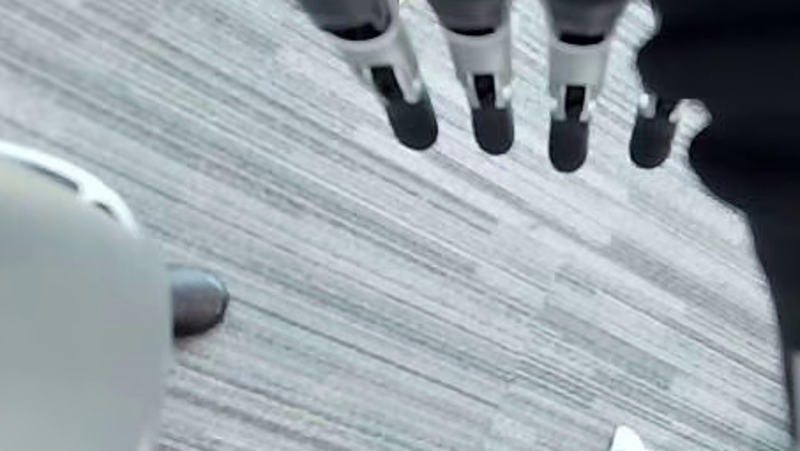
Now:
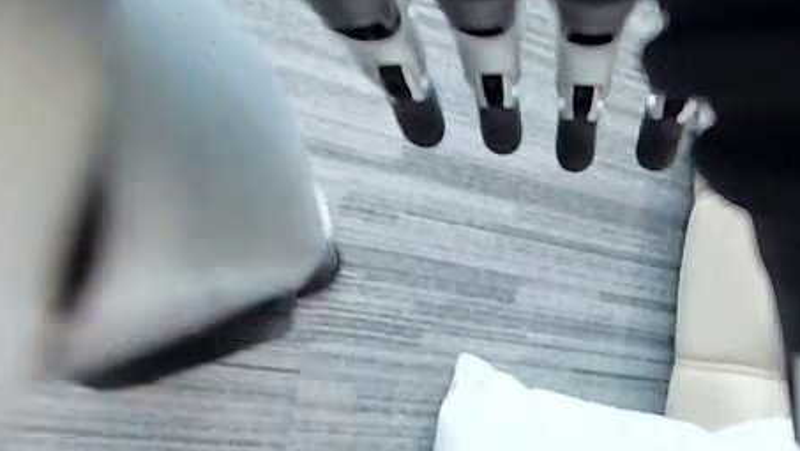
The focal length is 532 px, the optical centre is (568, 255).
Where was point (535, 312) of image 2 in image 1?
[683, 403]
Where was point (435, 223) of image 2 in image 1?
[623, 306]
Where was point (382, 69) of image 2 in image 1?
on the gripper
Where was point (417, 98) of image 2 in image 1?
on the gripper
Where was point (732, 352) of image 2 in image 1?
out of view
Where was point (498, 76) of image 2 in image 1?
on the gripper
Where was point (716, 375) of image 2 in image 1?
out of view
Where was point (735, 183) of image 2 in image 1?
on the gripper
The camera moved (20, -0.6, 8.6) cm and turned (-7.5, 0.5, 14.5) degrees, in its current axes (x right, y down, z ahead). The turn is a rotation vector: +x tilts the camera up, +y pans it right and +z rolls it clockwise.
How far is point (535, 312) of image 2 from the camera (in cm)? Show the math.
In image 1: (683, 403)
Lens distortion: small
With the camera's turn undone = (683, 403) rotated by (7.5, -0.5, -14.5) degrees = (699, 299)
Disparity in x = 699 - 535 = 164 px
Pixels from centre = 699 - 568 = 131 px
Depth = (focal length · move right - pixels from centre · move ahead) / disparity = (532 · 20 - 131 · 8.6) / 164 = (10640 - 1126.6) / 164 = 9513.4 / 164 = 58.0 cm
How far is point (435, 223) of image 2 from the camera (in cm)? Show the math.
In image 1: (623, 306)
Lens distortion: small
With the camera's turn undone = (623, 306) rotated by (7.5, -0.5, -14.5) degrees = (620, 222)
Disparity in x = 620 - 435 = 185 px
Pixels from centre = 620 - 568 = 52 px
Depth = (focal length · move right - pixels from centre · move ahead) / disparity = (532 · 20 - 52 · 8.6) / 185 = (10640 - 447.2) / 185 = 10192.8 / 185 = 55.1 cm
